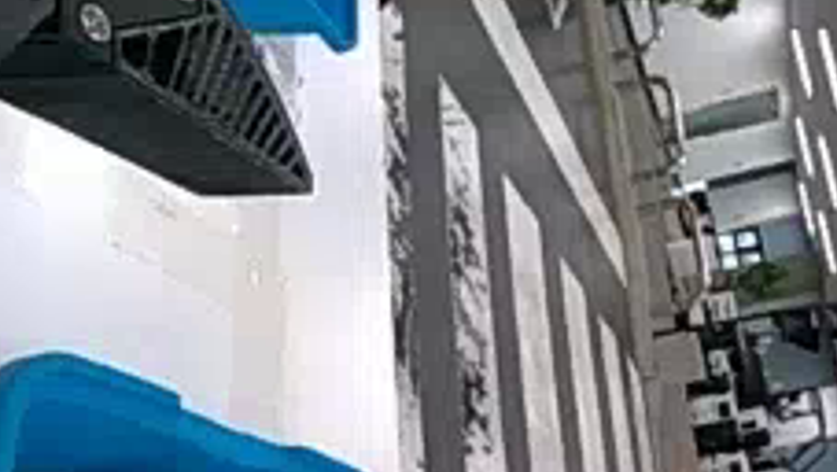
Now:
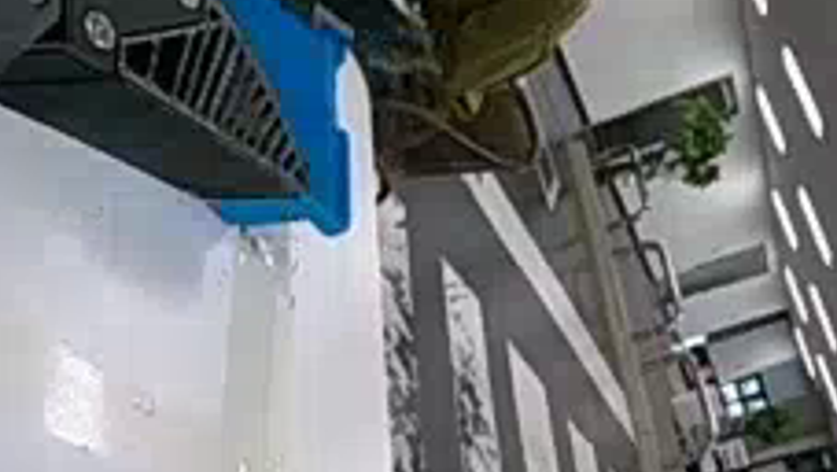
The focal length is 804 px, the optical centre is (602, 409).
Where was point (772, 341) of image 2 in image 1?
[775, 192]
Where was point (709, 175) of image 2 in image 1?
[727, 5]
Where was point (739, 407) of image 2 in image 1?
[733, 259]
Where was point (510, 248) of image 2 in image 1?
[511, 71]
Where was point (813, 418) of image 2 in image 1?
[806, 276]
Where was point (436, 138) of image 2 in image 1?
out of view
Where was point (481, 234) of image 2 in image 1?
[482, 54]
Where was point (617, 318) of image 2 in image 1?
[617, 157]
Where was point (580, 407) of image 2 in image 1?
[574, 247]
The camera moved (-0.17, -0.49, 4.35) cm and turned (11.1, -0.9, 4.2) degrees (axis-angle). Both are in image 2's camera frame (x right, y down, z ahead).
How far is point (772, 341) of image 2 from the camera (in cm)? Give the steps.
In image 1: (775, 192)
Lens distortion: small
With the camera's turn undone = (775, 192) rotated by (-11.1, 0.9, -4.2) degrees = (772, 340)
Parallax in y = 340 − 341 = -1 px, too small to triangulate
Depth ≈ 816.0 cm
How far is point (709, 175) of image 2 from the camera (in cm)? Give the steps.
In image 1: (727, 5)
Lens distortion: small
With the camera's turn undone = (727, 5) rotated by (-11.1, 0.9, -4.2) degrees = (708, 176)
Parallax in x = 708 − 709 = -1 px, too small to triangulate
Depth ≈ 773.6 cm
